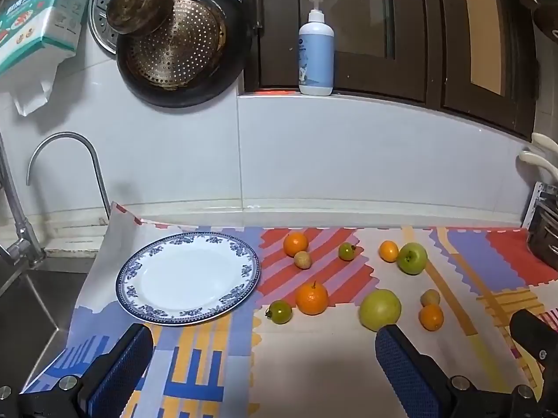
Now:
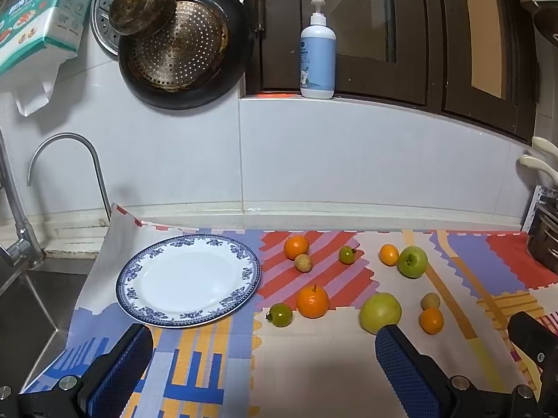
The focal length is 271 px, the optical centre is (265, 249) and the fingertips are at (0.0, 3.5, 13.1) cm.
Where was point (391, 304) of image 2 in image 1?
[391, 301]
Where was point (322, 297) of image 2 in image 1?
[321, 294]
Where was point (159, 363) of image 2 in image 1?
[159, 361]
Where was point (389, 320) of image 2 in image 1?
[389, 317]
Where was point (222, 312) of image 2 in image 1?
[221, 309]
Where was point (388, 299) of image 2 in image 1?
[388, 296]
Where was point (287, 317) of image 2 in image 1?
[286, 314]
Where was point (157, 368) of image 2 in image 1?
[157, 366]
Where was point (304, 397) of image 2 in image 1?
[303, 394]
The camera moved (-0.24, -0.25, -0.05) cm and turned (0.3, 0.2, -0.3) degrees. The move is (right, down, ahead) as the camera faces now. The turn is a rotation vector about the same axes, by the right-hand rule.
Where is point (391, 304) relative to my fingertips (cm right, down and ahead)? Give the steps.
Same point in image 1: (391, 301)
Lens distortion: too large to triangulate
Depth ≈ 28.9 cm
Right of the camera ≈ 14.9 cm
Down from the camera ≈ 6.5 cm
Offset = (right, down, depth) − fingertips = (14.9, 6.5, 28.9) − (0.0, 3.5, 13.1) = (14.9, 3.0, 15.8) cm
If I closed now, would that point be between the fingertips? no
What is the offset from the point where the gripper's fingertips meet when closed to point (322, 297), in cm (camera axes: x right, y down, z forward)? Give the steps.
Same point in image 1: (321, 294)
Lens distortion: small
Corrected for the turn = (321, 294) rotated by (-0.3, -0.2, 0.3) degrees = (320, 296)
Disparity in x = 320 − 322 = -2 px, too small to triangulate
Depth ≈ 32.1 cm
Right of the camera ≈ 7.0 cm
Down from the camera ≈ 5.8 cm
Offset = (right, down, depth) − fingertips = (7.0, 5.8, 32.1) − (0.0, 3.5, 13.1) = (7.0, 2.3, 19.0) cm
If I closed now, would that point be between the fingertips? no
